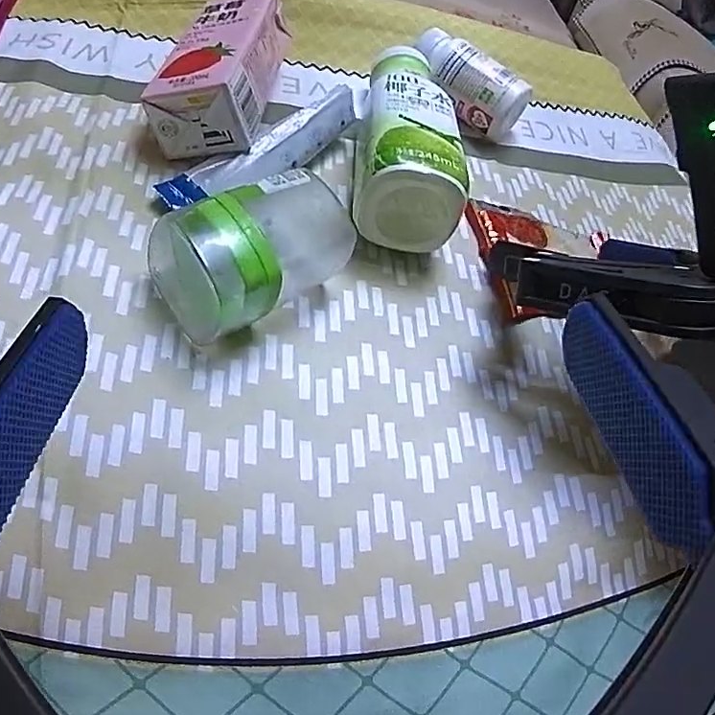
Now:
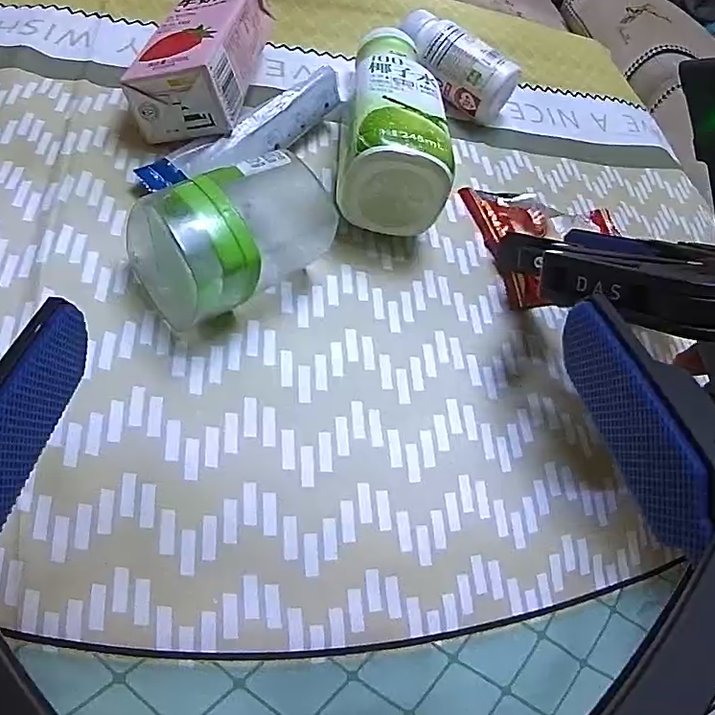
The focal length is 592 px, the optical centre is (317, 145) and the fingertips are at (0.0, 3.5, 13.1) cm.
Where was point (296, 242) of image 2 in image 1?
[314, 258]
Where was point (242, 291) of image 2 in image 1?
[262, 307]
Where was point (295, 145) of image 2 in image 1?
[312, 162]
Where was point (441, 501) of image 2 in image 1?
[454, 511]
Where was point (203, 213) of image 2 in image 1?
[225, 230]
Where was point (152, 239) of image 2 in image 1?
[174, 254]
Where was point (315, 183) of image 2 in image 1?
[333, 201]
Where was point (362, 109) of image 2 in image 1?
[379, 128]
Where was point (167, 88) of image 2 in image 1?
[187, 105]
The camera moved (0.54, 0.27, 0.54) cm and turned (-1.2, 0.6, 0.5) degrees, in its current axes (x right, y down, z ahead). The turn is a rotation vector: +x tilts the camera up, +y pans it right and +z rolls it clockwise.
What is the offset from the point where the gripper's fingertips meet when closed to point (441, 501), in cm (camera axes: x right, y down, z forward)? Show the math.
Match in image 1: (454, 511)
Lens distortion: too large to triangulate
Depth by eye ≈ 19.1 cm
Right of the camera ≈ 4.7 cm
Down from the camera ≈ 13.5 cm
Offset = (right, down, depth) − fingertips = (4.7, 13.5, 19.1) − (0.0, 3.5, 13.1) = (4.7, 10.0, 6.0) cm
Would closing now pinch that exact spot? no
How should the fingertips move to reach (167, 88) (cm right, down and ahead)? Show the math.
Match in image 1: (187, 105)
Lens distortion: too large to triangulate
Depth by eye ≈ 27.2 cm
Right of the camera ≈ -7.1 cm
Down from the camera ≈ -2.7 cm
Offset = (right, down, depth) − fingertips = (-7.1, -2.7, 27.2) − (0.0, 3.5, 13.1) = (-7.1, -6.2, 14.1) cm
Would closing now pinch that exact spot? no
